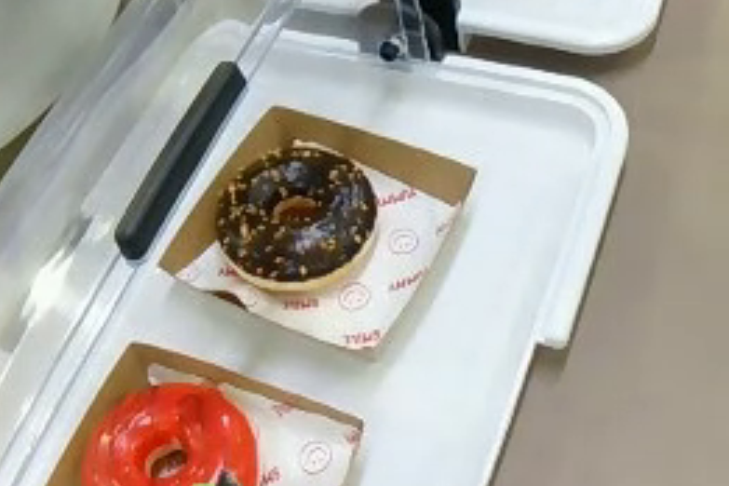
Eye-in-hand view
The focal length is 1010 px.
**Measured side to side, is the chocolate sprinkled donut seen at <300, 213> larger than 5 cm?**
yes

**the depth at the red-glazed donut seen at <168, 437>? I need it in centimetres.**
48.7 cm

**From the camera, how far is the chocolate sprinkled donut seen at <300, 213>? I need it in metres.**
0.569 m

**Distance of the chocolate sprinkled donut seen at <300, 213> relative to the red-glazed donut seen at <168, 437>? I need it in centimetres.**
14.9 cm

